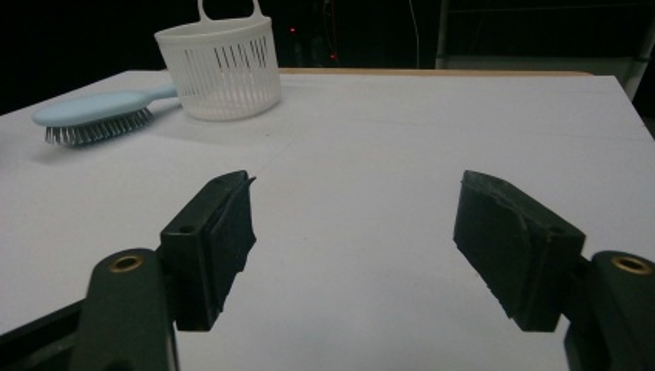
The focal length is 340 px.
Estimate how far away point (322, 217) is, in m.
0.223
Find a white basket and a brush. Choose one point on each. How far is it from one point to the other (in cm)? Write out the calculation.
White basket: at (217, 51), depth ≈ 33.5 cm
Brush: at (90, 119), depth ≈ 34.7 cm
Offset in the image plane ≈ 15.2 cm
Depth offset = 34.7 − 33.5 = 1.2 cm
Distance = √(offset in the image plane² + depth offset²) = √(15.2² + 1.2²) = 15.2 cm
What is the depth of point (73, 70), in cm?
95.9
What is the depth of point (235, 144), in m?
0.330
